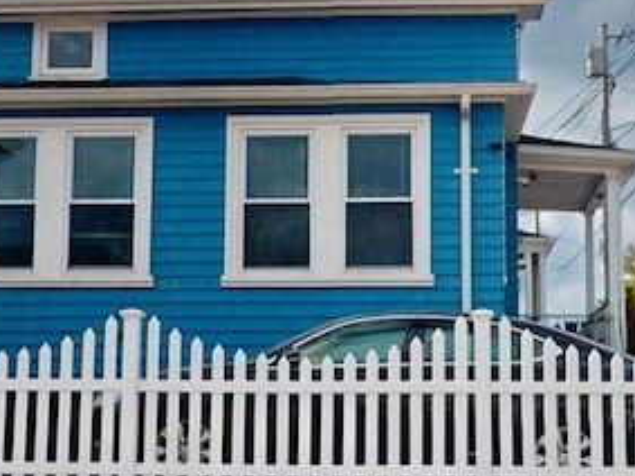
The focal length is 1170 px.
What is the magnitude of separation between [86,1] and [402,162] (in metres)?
3.79

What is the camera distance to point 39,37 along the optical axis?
12685mm

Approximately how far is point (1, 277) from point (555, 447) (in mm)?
6915

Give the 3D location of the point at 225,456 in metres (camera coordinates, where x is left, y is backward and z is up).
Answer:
(0.55, -7.12, -1.32)

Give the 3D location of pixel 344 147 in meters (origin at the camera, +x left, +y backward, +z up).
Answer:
(-0.27, -11.48, 0.90)

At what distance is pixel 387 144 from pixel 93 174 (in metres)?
3.00

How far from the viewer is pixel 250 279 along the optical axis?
11.5m

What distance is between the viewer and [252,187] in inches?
459

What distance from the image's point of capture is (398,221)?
11.4 meters

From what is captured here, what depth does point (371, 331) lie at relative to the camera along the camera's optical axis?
8806 mm

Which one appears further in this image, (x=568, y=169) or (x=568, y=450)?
(x=568, y=169)

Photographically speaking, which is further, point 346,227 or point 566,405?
point 346,227

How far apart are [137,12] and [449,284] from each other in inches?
176

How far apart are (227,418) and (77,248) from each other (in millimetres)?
5208

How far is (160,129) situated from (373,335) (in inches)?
157

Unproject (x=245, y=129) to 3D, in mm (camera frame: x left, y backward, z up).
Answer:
(714, -11646, 1086)

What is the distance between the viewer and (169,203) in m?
11.7

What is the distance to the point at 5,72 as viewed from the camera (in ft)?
41.4

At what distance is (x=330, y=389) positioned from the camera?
659 centimetres

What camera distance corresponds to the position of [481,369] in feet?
21.7

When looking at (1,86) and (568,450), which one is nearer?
(568,450)
